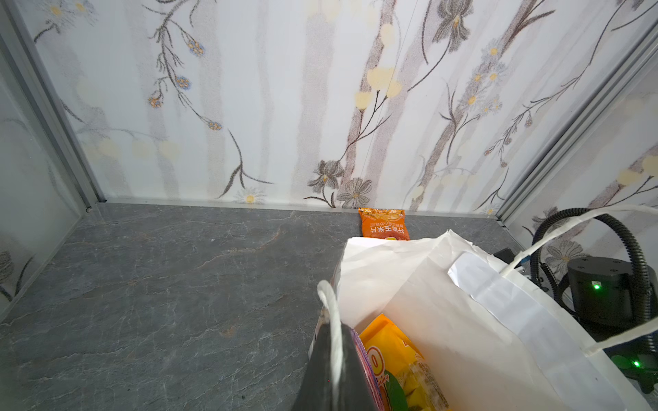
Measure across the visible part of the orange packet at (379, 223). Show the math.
Real size: about 11.3 cm
Edge pixels: (362, 223), (405, 224)
Size in the image = sqrt((405 - 362)^2 + (224 - 223)^2) = 43 px
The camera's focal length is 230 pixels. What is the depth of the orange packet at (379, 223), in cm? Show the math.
Distance from the camera = focal length * real size / size in the image = 230 * 11.3 / 43 = 60.4 cm
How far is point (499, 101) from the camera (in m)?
0.590
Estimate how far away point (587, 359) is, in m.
0.177
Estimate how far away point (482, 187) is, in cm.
76.8
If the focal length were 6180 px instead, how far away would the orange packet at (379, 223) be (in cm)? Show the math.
Distance from the camera = focal length * real size / size in the image = 6180 * 11.3 / 43 = 1624.0 cm
